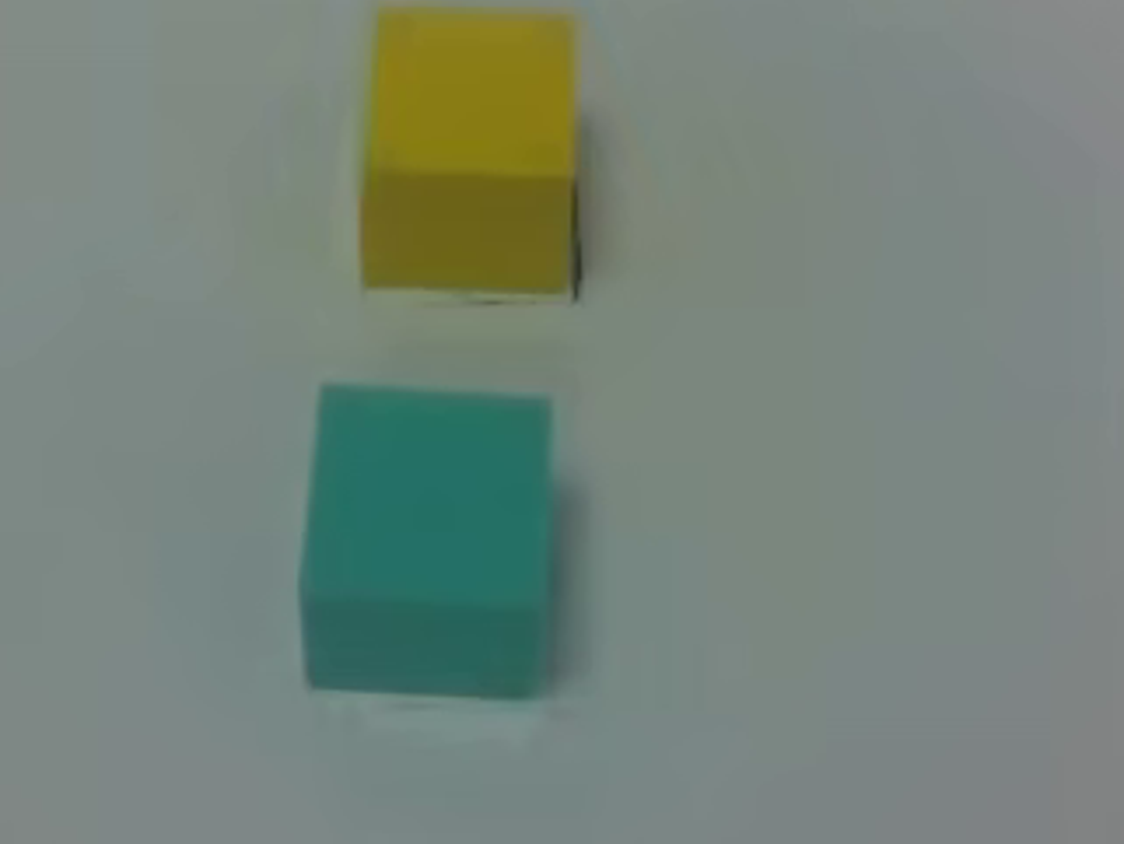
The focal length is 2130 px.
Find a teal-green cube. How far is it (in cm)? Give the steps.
Location: (428, 541)
Edge pixels: (422, 696), (440, 388)
Apparent size = sqrt((440 - 422)^2 + (696 - 388)^2) = 309 px
Actual size: about 5.4 cm
Depth = focal length * actual size / apparent size = 2130 * 5.4 / 309 = 37.2 cm
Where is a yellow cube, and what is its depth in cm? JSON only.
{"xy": [467, 148], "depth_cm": 39.9}
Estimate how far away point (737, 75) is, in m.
0.46
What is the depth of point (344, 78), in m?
0.46
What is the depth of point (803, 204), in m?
0.44
